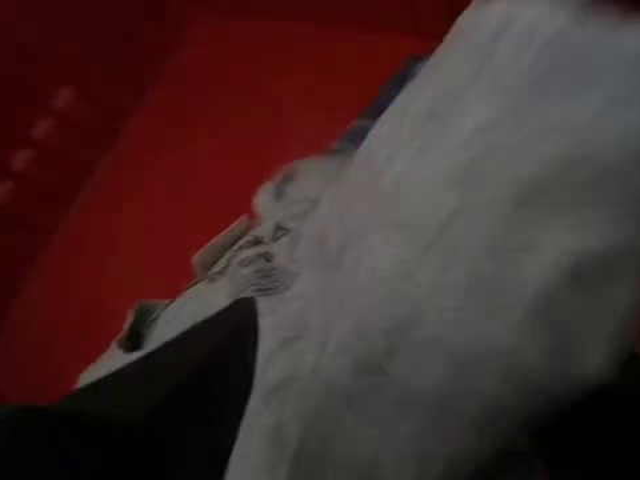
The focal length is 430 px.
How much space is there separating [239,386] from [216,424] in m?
0.011

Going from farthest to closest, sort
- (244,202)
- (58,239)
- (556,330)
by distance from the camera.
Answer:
1. (58,239)
2. (244,202)
3. (556,330)

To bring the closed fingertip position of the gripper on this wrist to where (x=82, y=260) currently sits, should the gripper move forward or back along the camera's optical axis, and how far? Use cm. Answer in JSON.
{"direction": "forward", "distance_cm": 27.1}

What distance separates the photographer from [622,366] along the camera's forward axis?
68 millimetres

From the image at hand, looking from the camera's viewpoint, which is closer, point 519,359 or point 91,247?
point 519,359

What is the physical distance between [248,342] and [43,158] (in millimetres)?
365

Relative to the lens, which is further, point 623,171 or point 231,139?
point 231,139

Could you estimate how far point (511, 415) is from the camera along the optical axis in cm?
7.1

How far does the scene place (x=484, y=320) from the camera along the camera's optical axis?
2.74 inches

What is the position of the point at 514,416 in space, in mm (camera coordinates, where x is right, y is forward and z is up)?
(32, 71, -29)

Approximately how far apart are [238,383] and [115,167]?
0.362 meters

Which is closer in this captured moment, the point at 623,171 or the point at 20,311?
the point at 623,171

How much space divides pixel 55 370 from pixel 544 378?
38.8cm

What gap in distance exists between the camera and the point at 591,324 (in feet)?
0.218

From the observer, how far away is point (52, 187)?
38.9 cm

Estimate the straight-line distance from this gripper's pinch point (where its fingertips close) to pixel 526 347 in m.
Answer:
0.045

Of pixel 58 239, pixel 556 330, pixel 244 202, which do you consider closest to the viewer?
pixel 556 330

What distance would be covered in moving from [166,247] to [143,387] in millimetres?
289

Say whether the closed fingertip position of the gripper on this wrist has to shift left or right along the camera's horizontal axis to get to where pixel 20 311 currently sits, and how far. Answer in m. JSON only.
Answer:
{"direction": "left", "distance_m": 0.273}

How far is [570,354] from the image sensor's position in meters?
0.067

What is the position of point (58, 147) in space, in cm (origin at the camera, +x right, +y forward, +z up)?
(-22.3, 38.0, 7.9)

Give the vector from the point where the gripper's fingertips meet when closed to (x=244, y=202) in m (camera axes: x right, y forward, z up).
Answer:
(-0.069, 0.206, 0.046)

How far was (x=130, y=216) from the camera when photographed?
0.369 m

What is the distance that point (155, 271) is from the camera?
0.335 m

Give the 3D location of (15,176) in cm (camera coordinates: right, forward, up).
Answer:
(-24.8, 36.5, 5.2)

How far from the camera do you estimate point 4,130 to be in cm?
34.9
